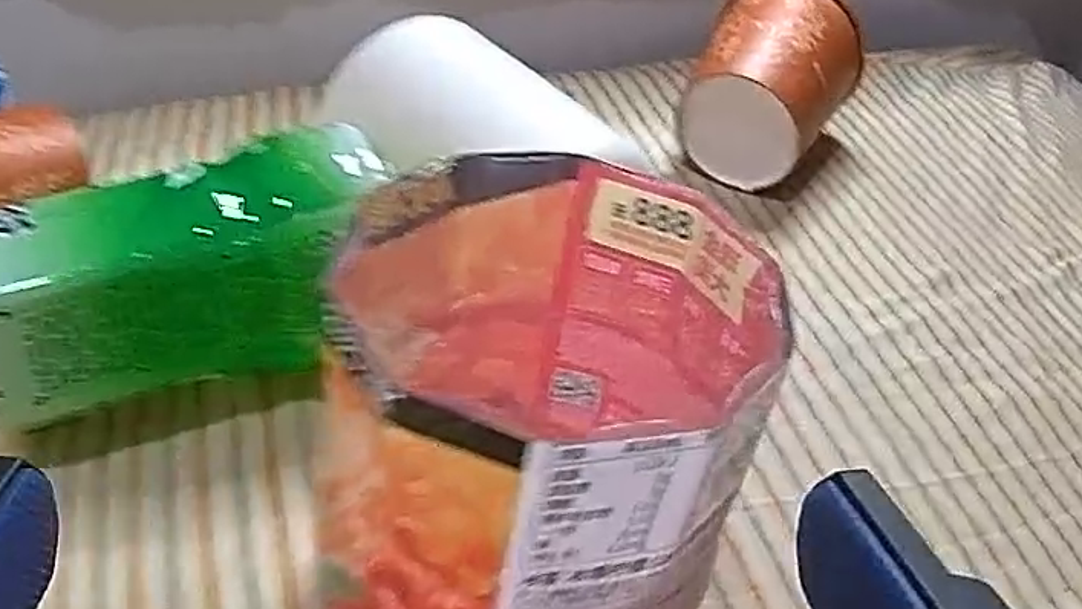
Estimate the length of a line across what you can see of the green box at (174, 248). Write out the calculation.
Real size ~ 5.6 cm
Opposite edges: (153, 172), (211, 381)
Apparent size = sqrt((211 - 153)**2 + (381 - 172)**2) = 217 px
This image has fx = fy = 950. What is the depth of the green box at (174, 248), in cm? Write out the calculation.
Distance from the camera = focal length * real size / apparent size = 950 * 5.6 / 217 = 24.5 cm
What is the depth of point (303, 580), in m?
0.209
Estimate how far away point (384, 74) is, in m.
0.286
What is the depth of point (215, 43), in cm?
41.4
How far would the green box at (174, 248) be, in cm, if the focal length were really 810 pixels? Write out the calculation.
Distance from the camera = focal length * real size / apparent size = 810 * 5.6 / 217 = 20.9 cm
